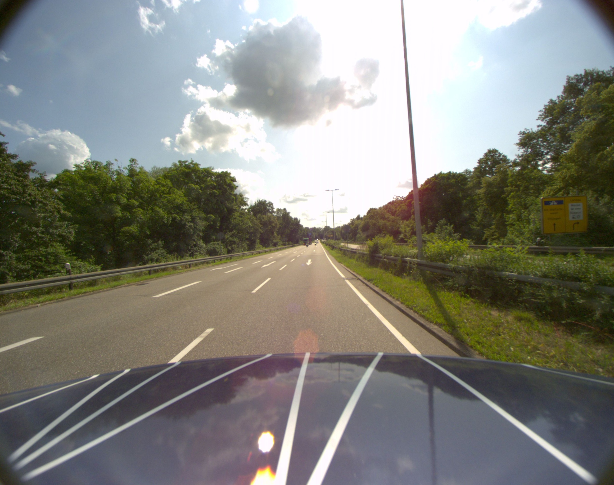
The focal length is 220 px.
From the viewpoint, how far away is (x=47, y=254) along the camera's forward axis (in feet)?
32.9

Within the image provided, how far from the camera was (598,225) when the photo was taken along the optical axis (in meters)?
13.0

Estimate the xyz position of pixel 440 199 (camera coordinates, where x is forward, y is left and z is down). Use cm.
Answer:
(5011, -3071, -1042)

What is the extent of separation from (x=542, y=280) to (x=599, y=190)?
2124 cm

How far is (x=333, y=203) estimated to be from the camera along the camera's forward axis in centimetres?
3670

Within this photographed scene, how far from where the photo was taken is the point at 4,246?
927 cm

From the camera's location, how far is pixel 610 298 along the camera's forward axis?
265 centimetres

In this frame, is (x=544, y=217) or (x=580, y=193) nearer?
(x=544, y=217)

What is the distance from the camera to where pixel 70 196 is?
18.8 meters

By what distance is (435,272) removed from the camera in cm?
598

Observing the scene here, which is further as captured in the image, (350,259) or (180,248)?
(180,248)

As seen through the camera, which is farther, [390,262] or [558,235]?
[558,235]

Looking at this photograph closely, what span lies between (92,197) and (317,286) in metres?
18.8

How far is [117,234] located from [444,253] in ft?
79.4

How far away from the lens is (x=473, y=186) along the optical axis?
43806mm

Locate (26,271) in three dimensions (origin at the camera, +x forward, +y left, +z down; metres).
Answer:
(9.26, 12.10, 1.14)

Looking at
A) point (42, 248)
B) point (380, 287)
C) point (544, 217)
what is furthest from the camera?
point (544, 217)

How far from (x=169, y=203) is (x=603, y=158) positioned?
34.7 m

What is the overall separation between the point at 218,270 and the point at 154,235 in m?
13.0

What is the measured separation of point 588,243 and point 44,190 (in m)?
30.4

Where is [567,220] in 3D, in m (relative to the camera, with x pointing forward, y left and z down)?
(13.15, -15.83, -1.50)

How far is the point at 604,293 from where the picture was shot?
275cm

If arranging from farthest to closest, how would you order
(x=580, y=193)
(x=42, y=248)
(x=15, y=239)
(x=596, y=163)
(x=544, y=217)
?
(x=580, y=193) → (x=596, y=163) → (x=544, y=217) → (x=42, y=248) → (x=15, y=239)
